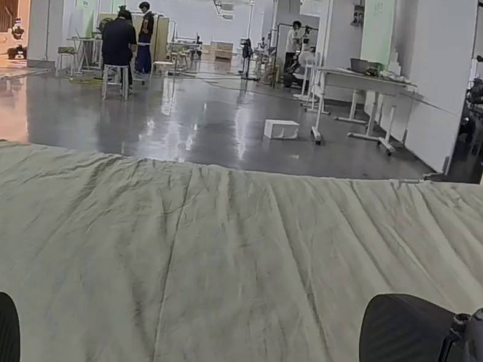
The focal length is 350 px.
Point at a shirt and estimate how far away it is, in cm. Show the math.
Pixel: (120, 36)
Edge pixels: (119, 18), (119, 65)
Size in pixels = 65 - 18 = 47 px
Physical size ≈ 59.7 cm
Depth = focal length * physical size / size in pixels = 350 * 59.7 / 47 = 444.6 cm
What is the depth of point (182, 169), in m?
0.969
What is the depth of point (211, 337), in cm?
39.0
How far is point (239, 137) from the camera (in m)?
3.289
